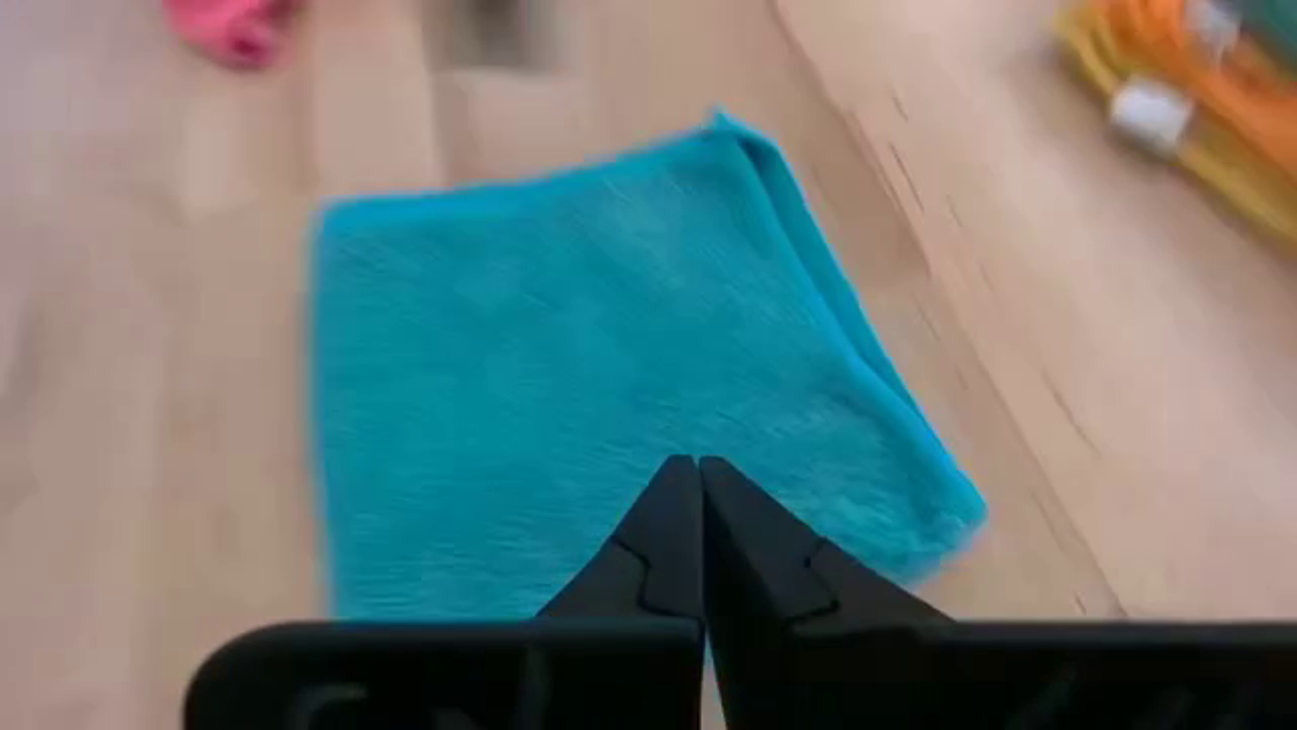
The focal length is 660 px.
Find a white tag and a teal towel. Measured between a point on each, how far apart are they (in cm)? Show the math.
White tag: at (1150, 112), depth ~ 20.3 cm
Teal towel: at (592, 321), depth ~ 19.1 cm
Gap across the image ~ 18.5 cm
Depth gap = 20.3 - 19.1 = 1.2 cm
Straight-line distance = sqrt(gap across the image**2 + depth gap**2) = sqrt(18.5**2 + 1.2**2) = 18.5 cm
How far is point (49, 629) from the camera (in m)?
0.16
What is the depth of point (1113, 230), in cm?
20.1
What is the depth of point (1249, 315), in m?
0.18
